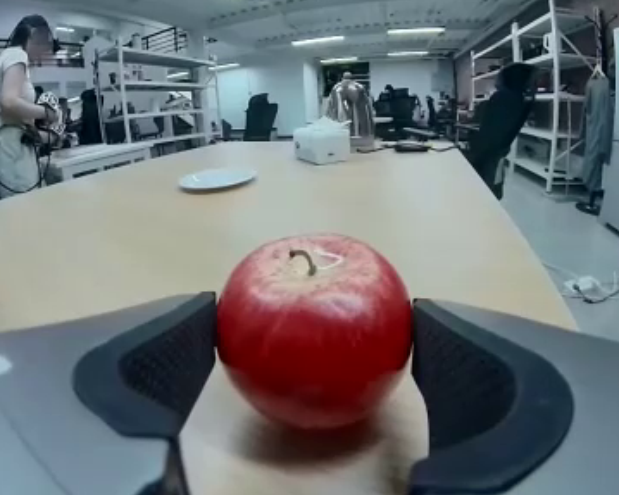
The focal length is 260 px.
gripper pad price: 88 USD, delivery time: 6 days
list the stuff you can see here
A red apple, gripper fingers, a white plate, a tissue box, a table, shelves, chairs and a person standing on the left.
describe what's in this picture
A gripper with dark pads holds a red apple over a light wooden table in a bright workspace, with a plate and a tissue box further back.
The white box @ 323,145: less than 33 centimetres from camera? Return a boolean.
false
Verify: the red apple @ 314,332 has smaller depth from the camera than pixel 100,95. Return a boolean.
true
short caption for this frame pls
Gripper holding a red apple
camera-to-pixel 537,2 minus camera-to-pixel 488,214? Round it. Don't use digits.
one hundred fifty-three centimetres
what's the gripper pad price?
The gripper pad price is 88 USD.
